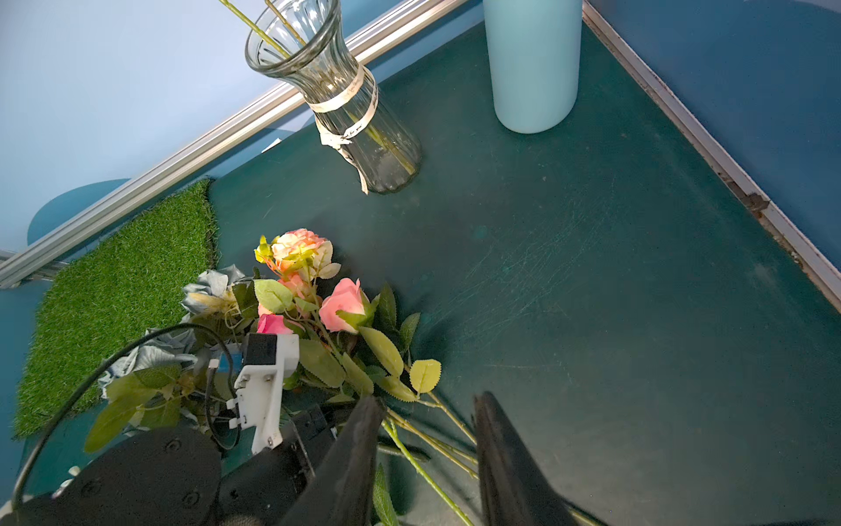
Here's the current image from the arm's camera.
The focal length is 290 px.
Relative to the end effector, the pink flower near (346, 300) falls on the left.
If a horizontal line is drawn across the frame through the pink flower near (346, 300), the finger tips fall below it.
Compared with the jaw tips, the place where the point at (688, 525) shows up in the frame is lower.
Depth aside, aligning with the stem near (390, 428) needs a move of 3.9 centimeters left and 22.0 centimeters down.
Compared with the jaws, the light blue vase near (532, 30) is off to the right.
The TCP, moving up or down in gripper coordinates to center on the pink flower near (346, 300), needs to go 12.0 centimeters down.
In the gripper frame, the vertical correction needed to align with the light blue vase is 13.5 centimeters up.
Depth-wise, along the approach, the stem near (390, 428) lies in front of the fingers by 14.5 centimeters.
